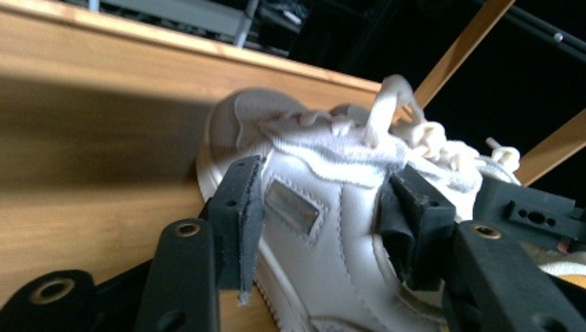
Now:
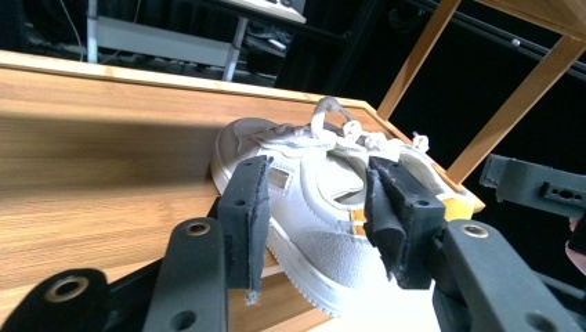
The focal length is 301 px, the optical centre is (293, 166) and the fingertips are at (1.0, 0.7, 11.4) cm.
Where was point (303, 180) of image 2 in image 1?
[344, 227]
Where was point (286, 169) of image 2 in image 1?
[315, 200]
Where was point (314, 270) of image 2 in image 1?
out of view
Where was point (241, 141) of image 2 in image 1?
[242, 130]
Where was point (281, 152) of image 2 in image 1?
[306, 164]
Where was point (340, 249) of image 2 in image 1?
out of view
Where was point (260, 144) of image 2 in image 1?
[272, 141]
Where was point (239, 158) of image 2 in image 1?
[237, 156]
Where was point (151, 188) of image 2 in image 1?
[98, 192]
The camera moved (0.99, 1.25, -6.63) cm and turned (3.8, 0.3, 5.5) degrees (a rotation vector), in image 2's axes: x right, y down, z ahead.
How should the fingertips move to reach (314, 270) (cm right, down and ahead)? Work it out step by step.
In image 1: out of view, so can't triangulate
Depth ≈ 13.8 cm
Right of the camera = (x − centre x) × depth ÷ focal length = (314 − 293) × 13.8 ÷ 301 = 1.0 cm
Down from the camera = (y − centre y) × depth ÷ focal length = (270 − 166) × 13.8 ÷ 301 = 4.8 cm
Offset = (right, down, depth) − fingertips = (1.0, 4.8, 13.8) − (1.0, 0.7, 11.4) = (0.0, 4.1, 2.4) cm
Would the fingertips close on that exact spot? no
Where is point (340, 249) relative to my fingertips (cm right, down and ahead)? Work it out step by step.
In image 1: out of view, so can't triangulate
Depth ≈ 13.6 cm
Right of the camera = (x − centre x) × depth ÷ focal length = (340 − 293) × 13.6 ÷ 301 = 2.1 cm
Down from the camera = (y − centre y) × depth ÷ focal length = (249 − 166) × 13.6 ÷ 301 = 3.8 cm
Offset = (right, down, depth) − fingertips = (2.1, 3.8, 13.6) − (1.0, 0.7, 11.4) = (1.1, 3.1, 2.2) cm
Would the fingertips close on that exact spot? no
